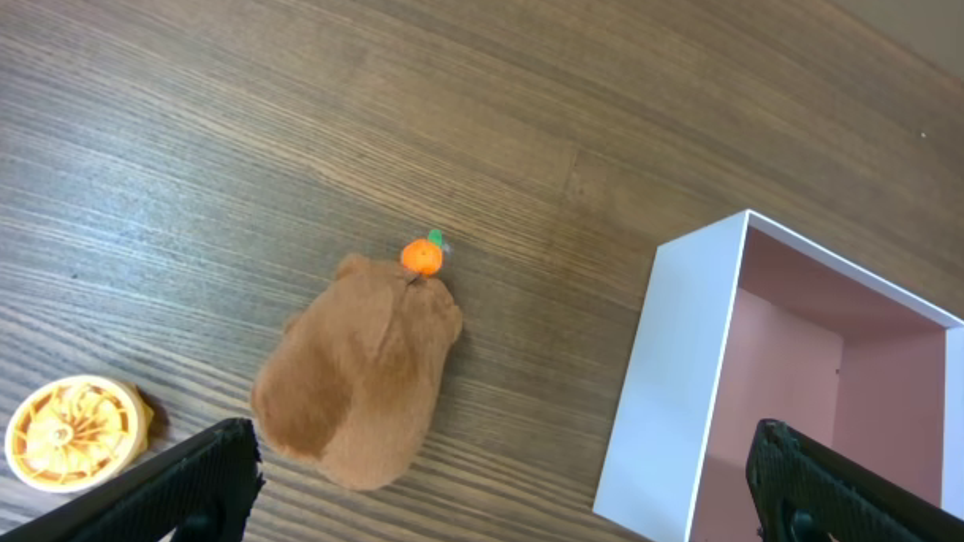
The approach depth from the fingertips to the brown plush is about 10.2 cm.
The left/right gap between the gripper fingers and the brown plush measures 6.9 cm to the left.
